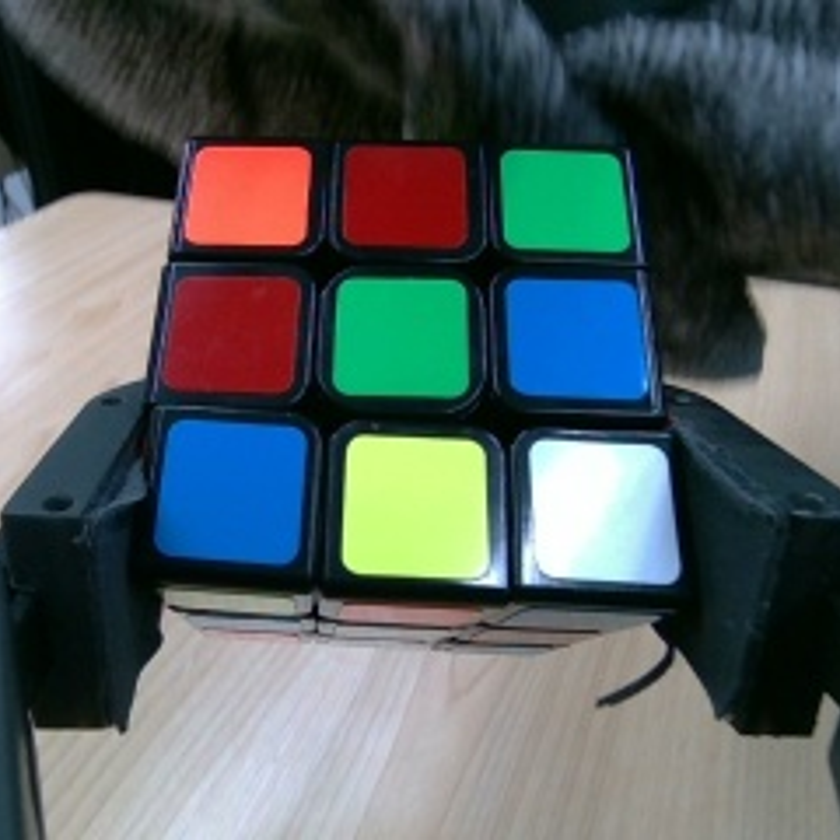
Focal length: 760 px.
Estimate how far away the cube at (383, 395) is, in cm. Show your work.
Real span ≈ 6.1 cm
Edge pixels: (147, 388), (664, 404)
Span in pixels = √((664 - 147)² + (404 - 388)²) = 517 px
Depth = focal length · real span / span in pixels = 760 · 6.1 / 517 = 9.0 cm
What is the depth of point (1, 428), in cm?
36.8
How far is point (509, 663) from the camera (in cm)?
24.0
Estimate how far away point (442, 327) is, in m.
0.091
